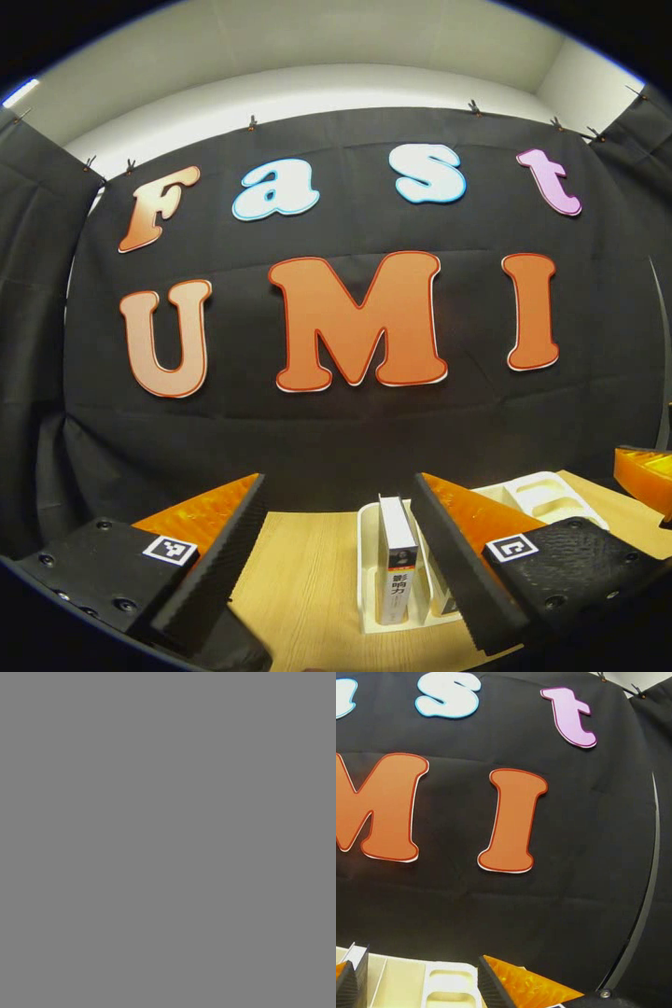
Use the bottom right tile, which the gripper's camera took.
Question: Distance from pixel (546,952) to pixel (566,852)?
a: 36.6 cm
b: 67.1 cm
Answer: a

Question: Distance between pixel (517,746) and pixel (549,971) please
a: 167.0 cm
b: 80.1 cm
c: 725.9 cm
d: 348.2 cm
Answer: b

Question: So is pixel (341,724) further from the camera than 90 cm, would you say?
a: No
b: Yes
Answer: a

